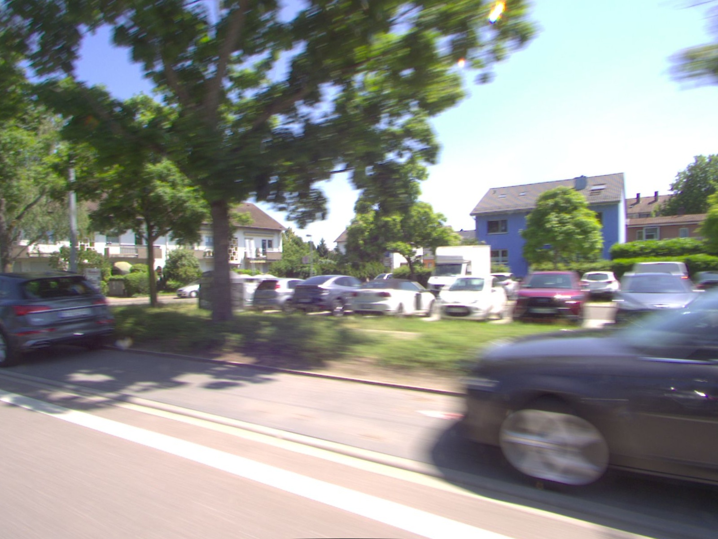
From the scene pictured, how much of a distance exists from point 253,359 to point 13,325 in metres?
4.28

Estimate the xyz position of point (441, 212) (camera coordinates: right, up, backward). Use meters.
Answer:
(6.21, 4.11, -33.66)

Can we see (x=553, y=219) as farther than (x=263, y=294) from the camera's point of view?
Yes

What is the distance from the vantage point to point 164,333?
31.1ft

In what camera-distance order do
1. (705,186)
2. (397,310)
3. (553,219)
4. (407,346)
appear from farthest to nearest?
1. (705,186)
2. (553,219)
3. (397,310)
4. (407,346)

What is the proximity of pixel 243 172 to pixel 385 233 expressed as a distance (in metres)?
27.5

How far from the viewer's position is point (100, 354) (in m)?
8.60

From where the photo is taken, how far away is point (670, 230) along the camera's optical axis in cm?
5682

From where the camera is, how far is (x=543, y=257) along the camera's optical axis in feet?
101

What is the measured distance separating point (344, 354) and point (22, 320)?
566 cm

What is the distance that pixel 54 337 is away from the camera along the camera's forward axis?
771 cm

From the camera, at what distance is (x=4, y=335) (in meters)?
7.61

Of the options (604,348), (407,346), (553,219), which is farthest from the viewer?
(553,219)

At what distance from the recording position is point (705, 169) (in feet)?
221

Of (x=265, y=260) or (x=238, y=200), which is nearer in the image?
(x=238, y=200)

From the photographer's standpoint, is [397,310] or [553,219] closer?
[397,310]

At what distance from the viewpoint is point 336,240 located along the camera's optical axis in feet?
254

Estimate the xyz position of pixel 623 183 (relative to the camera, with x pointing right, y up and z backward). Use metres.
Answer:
(23.64, 7.33, -40.33)

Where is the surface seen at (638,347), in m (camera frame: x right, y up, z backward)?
(1.95, -0.52, -3.13)

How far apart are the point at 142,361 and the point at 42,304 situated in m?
1.99

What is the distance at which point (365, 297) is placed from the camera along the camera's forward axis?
14.6 meters

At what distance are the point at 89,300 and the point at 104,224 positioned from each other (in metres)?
16.1

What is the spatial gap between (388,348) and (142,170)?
329 inches
